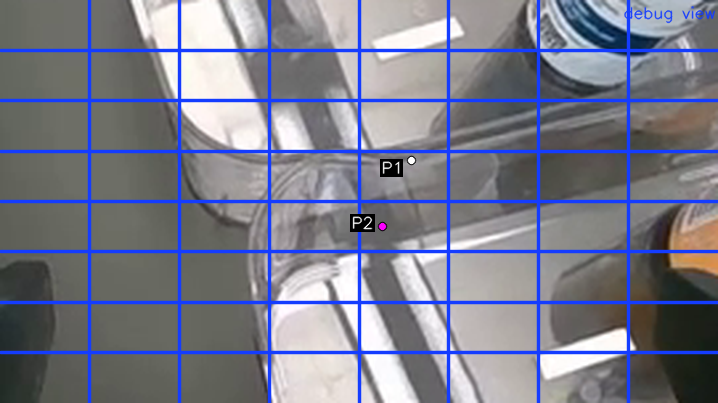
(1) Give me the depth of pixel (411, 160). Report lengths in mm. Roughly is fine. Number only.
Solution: 259
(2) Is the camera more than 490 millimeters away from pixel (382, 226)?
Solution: No.
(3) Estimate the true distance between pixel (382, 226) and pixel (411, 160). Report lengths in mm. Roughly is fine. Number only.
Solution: 90
